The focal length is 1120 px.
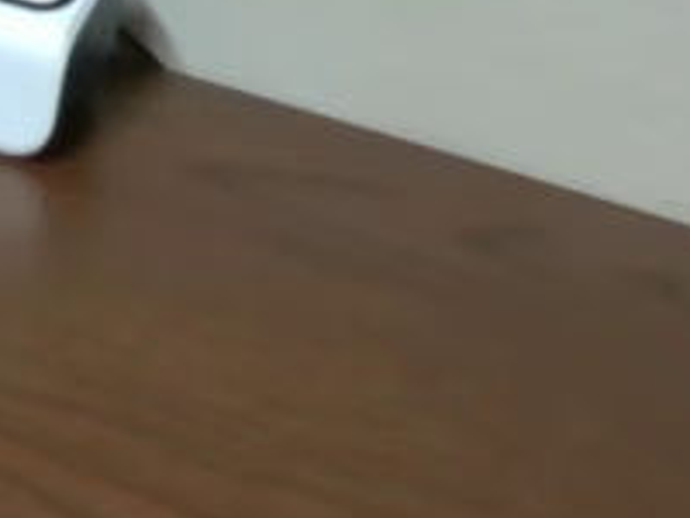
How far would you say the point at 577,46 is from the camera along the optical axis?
0.587 metres

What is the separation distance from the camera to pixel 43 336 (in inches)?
15.98

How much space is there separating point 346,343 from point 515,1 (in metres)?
0.233

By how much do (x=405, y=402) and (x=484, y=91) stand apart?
0.241 metres

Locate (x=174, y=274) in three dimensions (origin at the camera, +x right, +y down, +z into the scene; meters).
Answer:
(-0.069, 0.006, 0.460)

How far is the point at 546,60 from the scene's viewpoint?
59.4cm

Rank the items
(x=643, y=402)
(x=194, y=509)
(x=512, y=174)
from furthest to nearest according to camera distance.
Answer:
(x=512, y=174) > (x=643, y=402) > (x=194, y=509)

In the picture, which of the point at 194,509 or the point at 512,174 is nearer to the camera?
the point at 194,509

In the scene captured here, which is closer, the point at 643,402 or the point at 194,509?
the point at 194,509

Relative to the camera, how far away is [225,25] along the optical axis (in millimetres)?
619

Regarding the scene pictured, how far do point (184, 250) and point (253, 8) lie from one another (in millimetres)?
189

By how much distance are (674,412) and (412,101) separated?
9.43 inches

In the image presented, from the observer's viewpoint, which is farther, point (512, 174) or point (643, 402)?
point (512, 174)

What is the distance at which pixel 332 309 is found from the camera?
0.464m

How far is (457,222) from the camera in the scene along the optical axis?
55.9cm

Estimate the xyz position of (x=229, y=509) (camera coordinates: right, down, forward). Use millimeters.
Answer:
(-36, 79, 353)

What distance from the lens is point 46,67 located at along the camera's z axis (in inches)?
18.90

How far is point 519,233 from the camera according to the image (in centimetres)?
56.5

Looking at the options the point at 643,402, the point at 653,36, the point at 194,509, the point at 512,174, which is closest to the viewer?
the point at 194,509

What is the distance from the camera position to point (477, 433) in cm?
41.7

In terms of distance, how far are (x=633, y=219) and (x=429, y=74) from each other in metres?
0.138

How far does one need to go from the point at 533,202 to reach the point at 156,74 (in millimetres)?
220

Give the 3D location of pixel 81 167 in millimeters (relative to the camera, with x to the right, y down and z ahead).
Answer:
(-121, -42, 518)
